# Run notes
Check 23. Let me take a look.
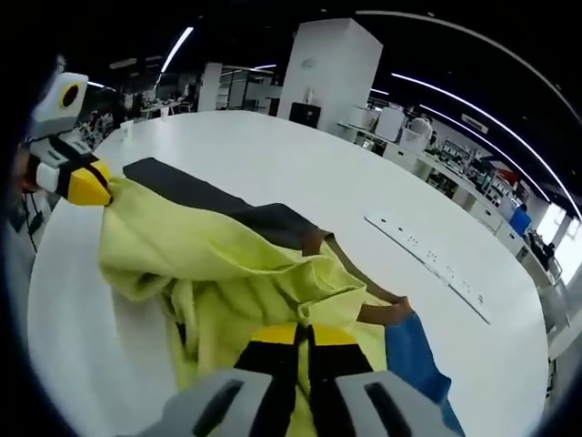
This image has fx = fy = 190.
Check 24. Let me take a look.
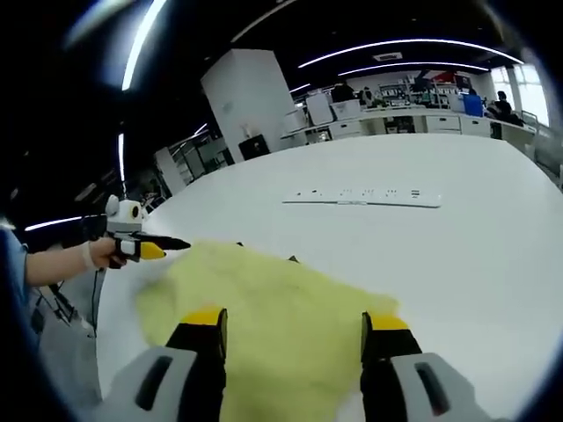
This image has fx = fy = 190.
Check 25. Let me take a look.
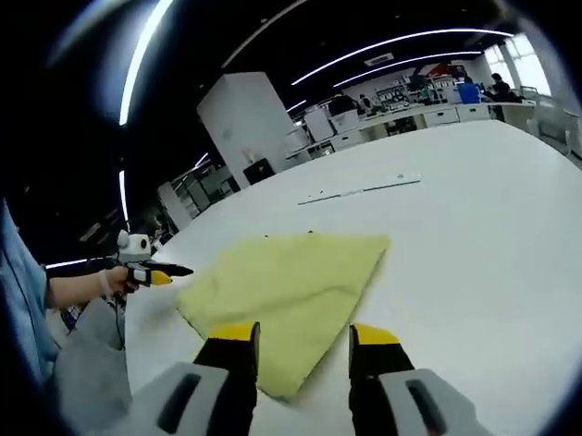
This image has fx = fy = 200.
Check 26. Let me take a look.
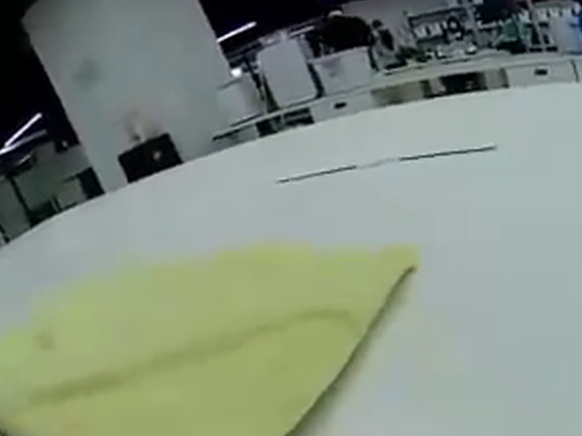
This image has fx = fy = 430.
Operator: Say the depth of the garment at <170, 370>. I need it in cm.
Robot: Depth: 19.1 cm.
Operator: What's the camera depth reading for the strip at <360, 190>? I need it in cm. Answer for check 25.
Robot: It's roughly 38.0 cm from the lens.
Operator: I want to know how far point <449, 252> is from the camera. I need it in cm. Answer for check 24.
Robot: I'd say 14.5 cm.
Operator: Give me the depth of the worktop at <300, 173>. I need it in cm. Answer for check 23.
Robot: Maybe 38.5 cm.
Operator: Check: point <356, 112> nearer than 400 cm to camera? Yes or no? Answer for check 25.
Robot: yes
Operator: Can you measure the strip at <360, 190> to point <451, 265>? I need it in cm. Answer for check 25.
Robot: Roughly 26.8 cm in a straight line.
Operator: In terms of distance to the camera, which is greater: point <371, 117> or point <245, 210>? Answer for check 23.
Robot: The farther one is point <371, 117>.
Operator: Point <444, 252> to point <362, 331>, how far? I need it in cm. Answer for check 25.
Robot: About 13.6 cm apart.
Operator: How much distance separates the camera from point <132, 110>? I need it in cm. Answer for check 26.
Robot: Depth: 289.7 cm.
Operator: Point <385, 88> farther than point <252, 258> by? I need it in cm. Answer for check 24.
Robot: Close to 376.2 cm.
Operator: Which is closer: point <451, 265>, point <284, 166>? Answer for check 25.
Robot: Point <451, 265> is nearer the lens.
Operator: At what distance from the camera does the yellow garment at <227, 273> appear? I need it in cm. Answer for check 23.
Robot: Depth: 11.1 cm.
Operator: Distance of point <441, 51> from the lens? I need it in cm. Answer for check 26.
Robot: The depth is 536.4 cm.
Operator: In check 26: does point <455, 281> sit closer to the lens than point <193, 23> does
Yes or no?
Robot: yes
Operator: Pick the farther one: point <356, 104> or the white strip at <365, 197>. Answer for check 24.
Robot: Point <356, 104> lies farther out.
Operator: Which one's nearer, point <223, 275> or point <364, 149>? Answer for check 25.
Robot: It's point <223, 275>.
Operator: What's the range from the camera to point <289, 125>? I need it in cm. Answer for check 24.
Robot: About 231.7 cm.
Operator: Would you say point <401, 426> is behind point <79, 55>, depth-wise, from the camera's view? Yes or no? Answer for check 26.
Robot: no
